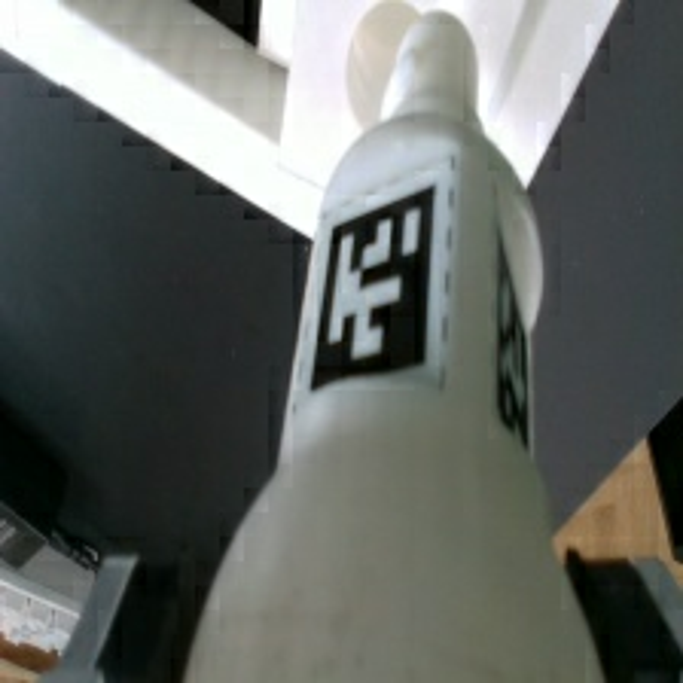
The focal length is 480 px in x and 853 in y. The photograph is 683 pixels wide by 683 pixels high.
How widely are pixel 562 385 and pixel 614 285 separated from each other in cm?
4.7

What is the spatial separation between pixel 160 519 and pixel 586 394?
1.028 ft

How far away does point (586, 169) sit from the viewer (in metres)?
0.216

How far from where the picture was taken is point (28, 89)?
0.223 m

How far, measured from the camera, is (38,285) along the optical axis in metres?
0.279

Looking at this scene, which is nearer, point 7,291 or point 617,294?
point 617,294

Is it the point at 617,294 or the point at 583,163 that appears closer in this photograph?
the point at 583,163

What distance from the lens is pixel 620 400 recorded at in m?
0.280

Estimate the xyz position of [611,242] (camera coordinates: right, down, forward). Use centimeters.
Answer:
(12.7, -2.5, 23.2)

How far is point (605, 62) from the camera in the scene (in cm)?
19.5

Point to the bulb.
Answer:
(382,458)

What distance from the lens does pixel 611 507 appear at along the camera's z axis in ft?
5.620

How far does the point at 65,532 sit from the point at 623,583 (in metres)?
0.434

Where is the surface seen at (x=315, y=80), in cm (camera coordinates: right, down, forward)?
(-1.0, -4.6, 15.4)

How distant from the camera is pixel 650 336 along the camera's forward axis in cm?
25.6

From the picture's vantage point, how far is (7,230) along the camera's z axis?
10.31 inches

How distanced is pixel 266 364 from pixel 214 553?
0.157 m

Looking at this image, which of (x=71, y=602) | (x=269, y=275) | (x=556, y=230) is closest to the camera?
(x=556, y=230)
